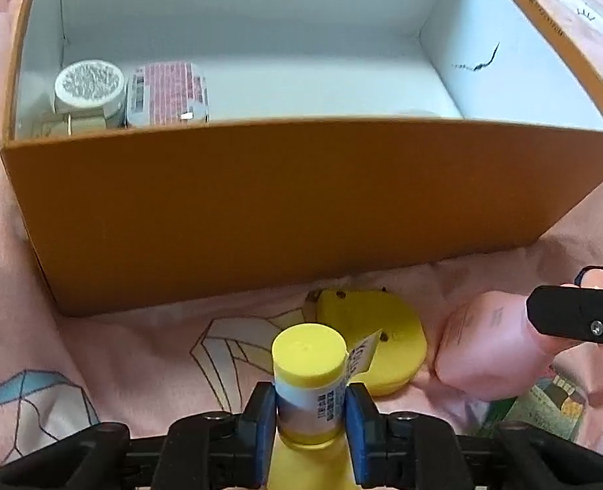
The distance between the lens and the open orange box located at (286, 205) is 18.7 centimeters.
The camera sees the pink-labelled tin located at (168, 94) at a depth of 27.3 centimeters.
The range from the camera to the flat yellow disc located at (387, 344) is 23.0 centimeters.
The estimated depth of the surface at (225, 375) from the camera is 20.7 centimeters.
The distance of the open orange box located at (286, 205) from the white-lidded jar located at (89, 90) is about 13.8 centimeters.
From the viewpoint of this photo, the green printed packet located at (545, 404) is 22.0 centimeters away.
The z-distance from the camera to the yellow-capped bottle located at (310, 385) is 13.1 centimeters.
